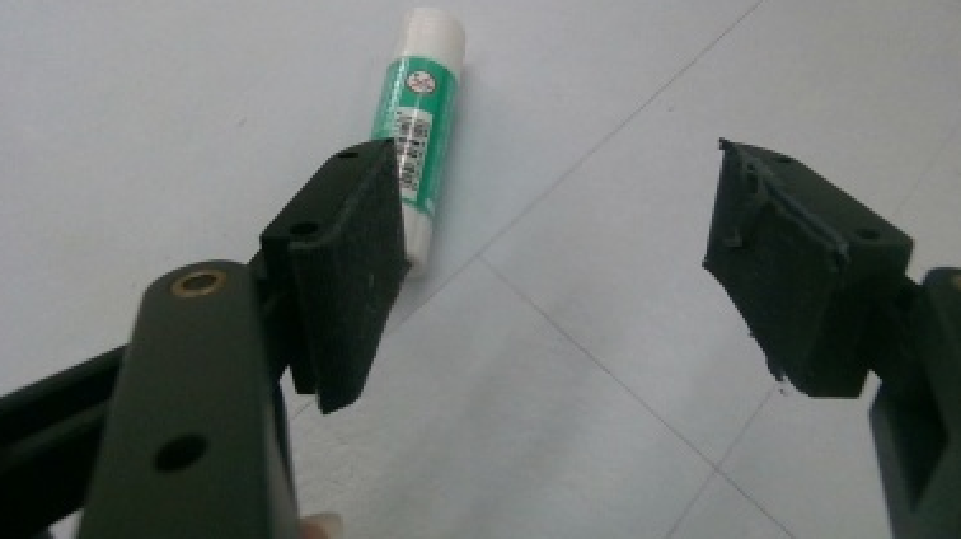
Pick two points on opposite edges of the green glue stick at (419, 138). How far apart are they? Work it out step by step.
True span ≈ 2.5 cm
Endpoints: (372, 130), (449, 144)
Span in pixels = √((449 - 372)² + (144 - 130)²) = 78 px
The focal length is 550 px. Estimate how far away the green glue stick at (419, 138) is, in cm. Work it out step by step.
Depth = focal length × true span / span in pixels = 550 × 2.5 / 78 = 17.6 cm
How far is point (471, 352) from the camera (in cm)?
16.1
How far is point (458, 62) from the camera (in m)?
0.195
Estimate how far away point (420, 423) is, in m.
0.151
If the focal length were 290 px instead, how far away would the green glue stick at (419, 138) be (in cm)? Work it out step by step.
Depth = focal length × true span / span in pixels = 290 × 2.5 / 78 = 9.3 cm
